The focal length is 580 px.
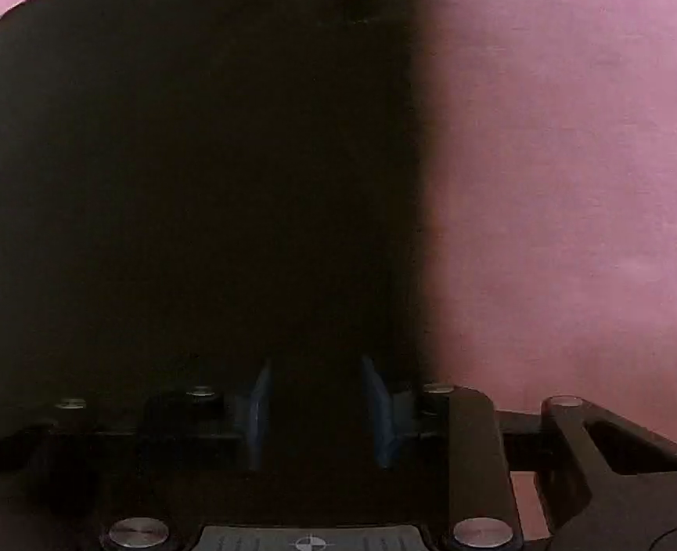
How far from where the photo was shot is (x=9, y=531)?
5.3 cm

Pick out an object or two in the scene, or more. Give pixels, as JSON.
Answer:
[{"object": "pink sheet", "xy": [663, 72]}]

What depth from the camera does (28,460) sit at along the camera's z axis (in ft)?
0.230

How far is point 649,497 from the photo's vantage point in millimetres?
61

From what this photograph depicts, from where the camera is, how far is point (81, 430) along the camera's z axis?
0.265 ft

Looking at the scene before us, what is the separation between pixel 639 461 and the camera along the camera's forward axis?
0.074 m

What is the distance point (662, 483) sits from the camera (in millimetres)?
63

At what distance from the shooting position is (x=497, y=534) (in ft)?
0.198

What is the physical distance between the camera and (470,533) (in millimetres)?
60
